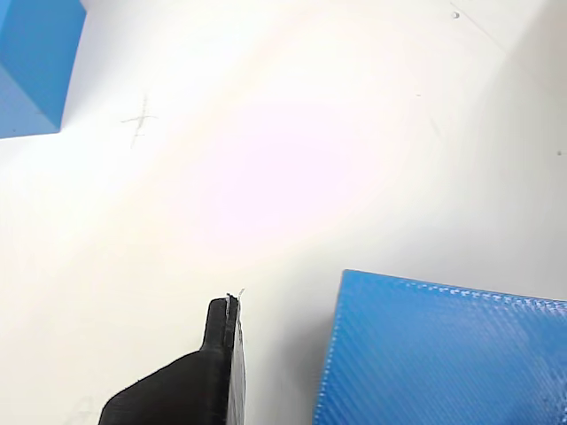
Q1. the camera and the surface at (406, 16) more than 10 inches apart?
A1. No

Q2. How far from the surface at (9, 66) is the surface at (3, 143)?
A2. That's roughly 1.6 inches.

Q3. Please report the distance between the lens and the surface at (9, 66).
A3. 6.2 inches, roughly.

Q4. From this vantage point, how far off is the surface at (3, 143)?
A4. I'd estimate 7.4 inches.

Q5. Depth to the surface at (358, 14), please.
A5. Approximately 7.3 inches.

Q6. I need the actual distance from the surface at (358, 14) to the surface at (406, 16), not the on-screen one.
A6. Straight line: 0.6 inches.

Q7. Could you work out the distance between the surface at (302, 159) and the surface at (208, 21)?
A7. I get 2.4 inches.

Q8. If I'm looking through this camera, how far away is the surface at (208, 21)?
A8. I'd estimate 7.6 inches.

